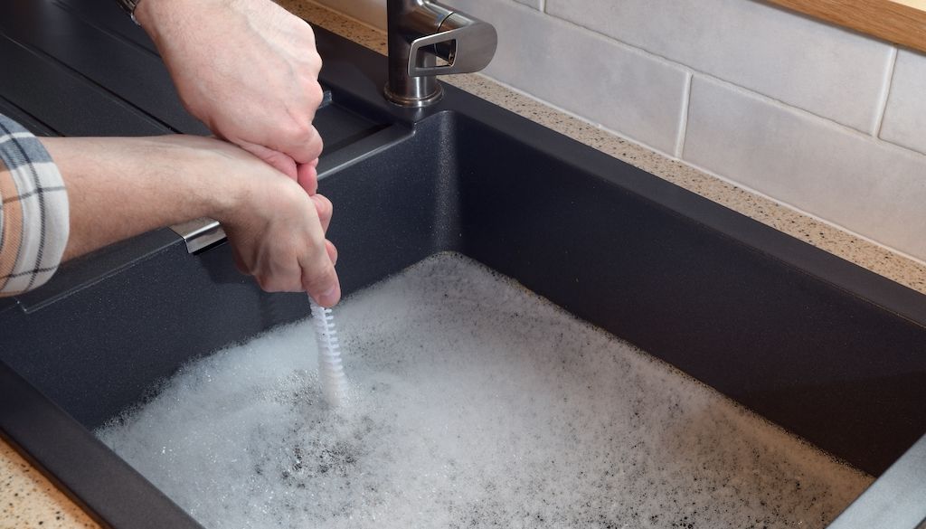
spatial distance the faucet lever handle near (461,45) to the faucet base near (414,100): 0.1 m
the faucet base near (414,100) camera distance: 1.5 m
